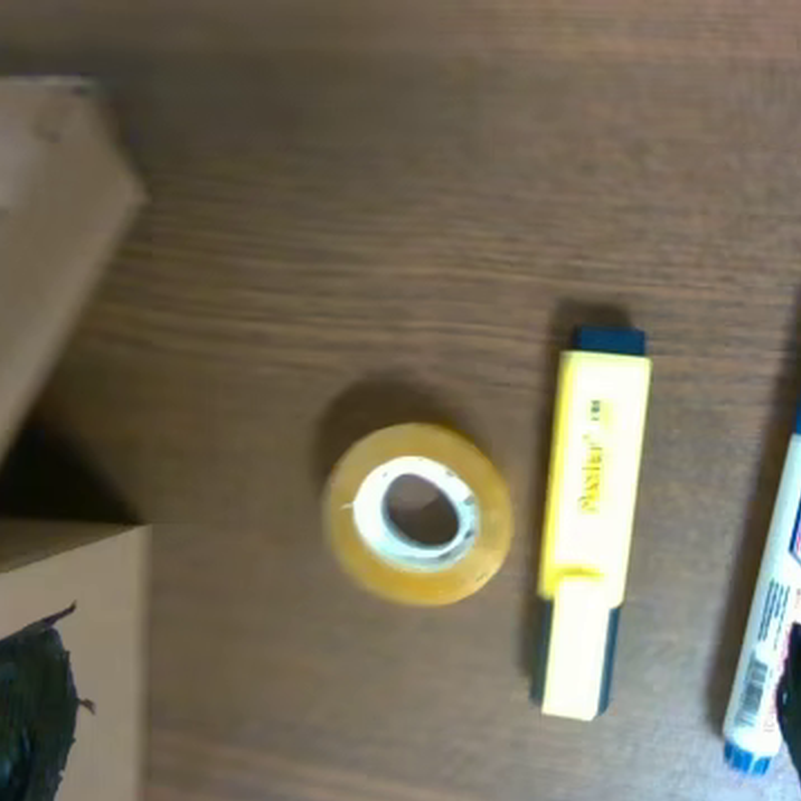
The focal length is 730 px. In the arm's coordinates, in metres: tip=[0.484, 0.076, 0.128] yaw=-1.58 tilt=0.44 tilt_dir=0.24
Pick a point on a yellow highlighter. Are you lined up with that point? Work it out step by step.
Yellow highlighter: at (605, 368)
Spot straight below the gripper: (481, 514)
Error right in the image: about 0.037 m
Error up in the image: about 0.043 m
Image right, in the arm's axes = (cos(yaw), sin(yaw)) = (cos(-1.58), sin(-1.58)) = (-0.009, -1.000)
Image up, in the arm's axes = (-sin(yaw), cos(yaw)) = (1.000, -0.009)
Move = error right * image right + error up * image up = 0.037 * (-0.009, -1.000) + 0.043 * (1.000, -0.009) = (0.043, -0.037) m
New position = tip + move = (0.484, 0.076) + (0.043, -0.037) = (0.527, 0.039) m
Length of the move = sqrt(0.043^2 + (-0.037)^2) = 0.057 m
Lined up (within 0.02 m)? 0.057 >= 0.02, so no
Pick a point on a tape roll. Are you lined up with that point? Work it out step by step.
Tape roll: at (426, 573)
Spot straight below the gripper: (481, 514)
Error right in the image: about -0.017 m
Error up in the image: about -0.019 m
Image right, in the arm's axes = (cos(yaw), sin(yaw)) = (cos(-1.58), sin(-1.58)) = (-0.009, -1.000)
Image up, in the arm's axes = (-sin(yaw), cos(yaw)) = (1.000, -0.009)
Move = error right * image right + error up * image up = -0.017 * (-0.009, -1.000) + (-0.019) * (1.000, -0.009) = (-0.019, 0.017) m
New position = tip + move = (0.484, 0.076) + (-0.019, 0.017) = (0.465, 0.093) m
Length of the move = sqrt((-0.019)^2 + 0.017^2) = 0.025 m
Lined up (within 0.02 m)? 0.025 >= 0.02, so no
